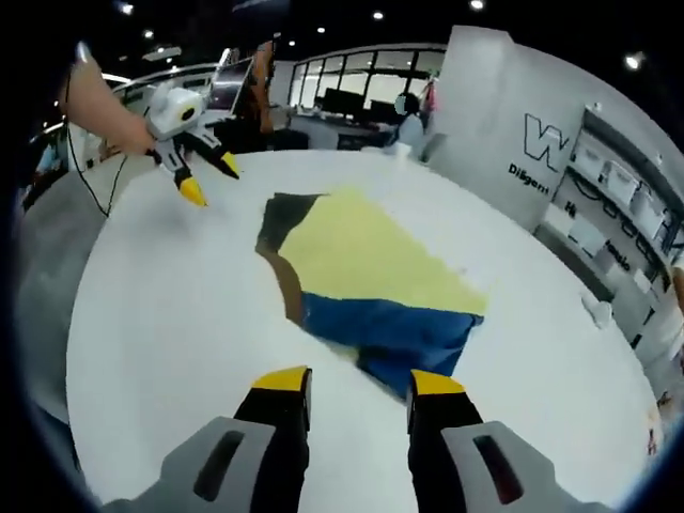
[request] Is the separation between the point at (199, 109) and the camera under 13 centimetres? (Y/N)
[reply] N
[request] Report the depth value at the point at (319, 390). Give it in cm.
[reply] about 16.6 centimetres
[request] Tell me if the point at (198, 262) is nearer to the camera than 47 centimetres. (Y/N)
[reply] Y
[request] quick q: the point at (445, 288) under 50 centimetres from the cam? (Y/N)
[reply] Y
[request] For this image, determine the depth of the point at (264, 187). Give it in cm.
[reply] about 43.4 centimetres
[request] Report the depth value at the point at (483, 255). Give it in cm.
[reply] about 41.3 centimetres
